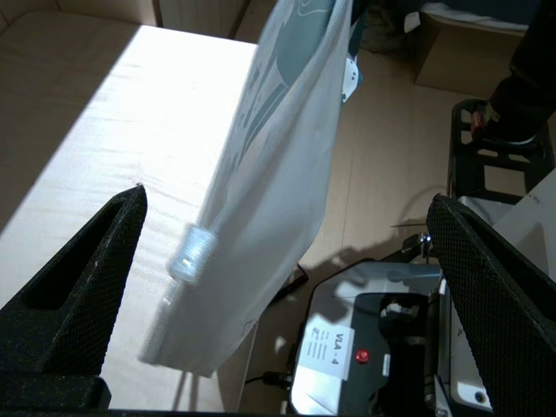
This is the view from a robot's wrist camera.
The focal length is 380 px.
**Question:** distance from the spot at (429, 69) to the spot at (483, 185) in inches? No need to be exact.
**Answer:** 41 in

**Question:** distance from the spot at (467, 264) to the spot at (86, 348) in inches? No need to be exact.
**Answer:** 4 in

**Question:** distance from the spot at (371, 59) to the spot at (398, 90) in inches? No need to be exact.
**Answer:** 8 in

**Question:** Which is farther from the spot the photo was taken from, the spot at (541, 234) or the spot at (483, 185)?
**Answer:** the spot at (483, 185)

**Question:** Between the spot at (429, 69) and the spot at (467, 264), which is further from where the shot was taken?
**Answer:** the spot at (429, 69)

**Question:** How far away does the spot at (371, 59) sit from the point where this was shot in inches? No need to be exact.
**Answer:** 63 in

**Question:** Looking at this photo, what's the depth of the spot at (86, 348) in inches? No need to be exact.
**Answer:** 3 in

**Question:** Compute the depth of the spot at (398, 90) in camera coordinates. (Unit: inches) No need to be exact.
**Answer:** 60 in

